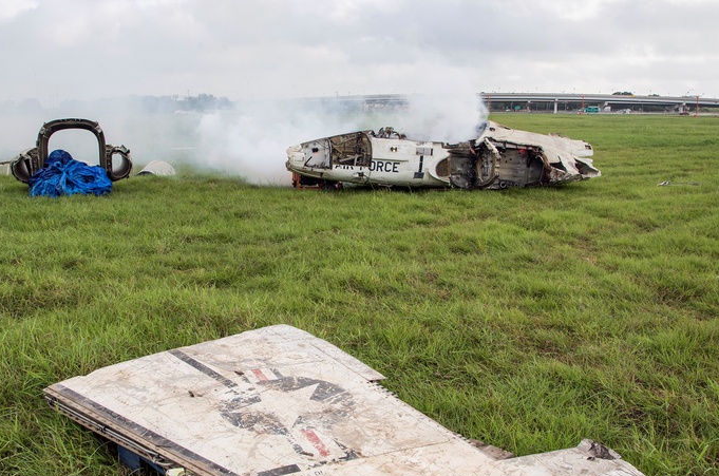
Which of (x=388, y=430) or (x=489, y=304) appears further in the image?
(x=489, y=304)

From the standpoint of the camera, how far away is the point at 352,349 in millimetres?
4307

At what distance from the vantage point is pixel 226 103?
16.8 metres

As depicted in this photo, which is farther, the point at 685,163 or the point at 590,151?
the point at 685,163

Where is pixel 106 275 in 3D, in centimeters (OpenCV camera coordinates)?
(-235, 35, 567)

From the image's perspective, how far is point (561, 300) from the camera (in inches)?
219

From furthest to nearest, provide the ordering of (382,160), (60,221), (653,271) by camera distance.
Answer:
(382,160)
(60,221)
(653,271)

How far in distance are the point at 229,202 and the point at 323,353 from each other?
6.56m

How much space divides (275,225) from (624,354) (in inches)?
192

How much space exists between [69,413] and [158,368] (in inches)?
21.3

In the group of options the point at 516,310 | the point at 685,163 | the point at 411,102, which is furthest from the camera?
the point at 685,163

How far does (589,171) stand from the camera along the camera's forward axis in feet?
42.1

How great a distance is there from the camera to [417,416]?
3208 millimetres

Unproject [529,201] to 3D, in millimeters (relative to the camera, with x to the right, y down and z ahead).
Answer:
(2828, -624, 10871)

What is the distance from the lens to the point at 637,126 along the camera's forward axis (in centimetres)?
3660

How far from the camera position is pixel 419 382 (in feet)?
12.7

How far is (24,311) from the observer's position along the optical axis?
15.4ft

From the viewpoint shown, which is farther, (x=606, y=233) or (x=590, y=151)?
(x=590, y=151)

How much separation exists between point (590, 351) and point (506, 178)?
8117 mm

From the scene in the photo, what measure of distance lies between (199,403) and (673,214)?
336 inches

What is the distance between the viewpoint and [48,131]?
1055 centimetres

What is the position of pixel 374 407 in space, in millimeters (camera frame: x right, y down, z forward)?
(70, 864, 3235)

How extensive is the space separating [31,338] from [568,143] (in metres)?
11.7
